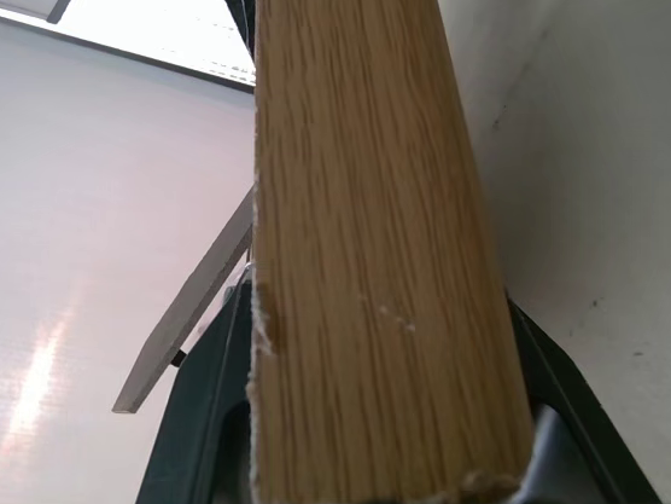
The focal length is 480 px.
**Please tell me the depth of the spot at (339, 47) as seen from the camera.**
75 mm

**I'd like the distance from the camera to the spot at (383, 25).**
77 mm

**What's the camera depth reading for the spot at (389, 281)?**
61 mm

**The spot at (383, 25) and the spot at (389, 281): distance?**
44 mm

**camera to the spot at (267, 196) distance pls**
65 mm

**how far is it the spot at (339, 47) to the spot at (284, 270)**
38 mm

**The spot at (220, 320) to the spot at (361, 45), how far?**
49 mm

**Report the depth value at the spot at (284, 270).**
62 mm

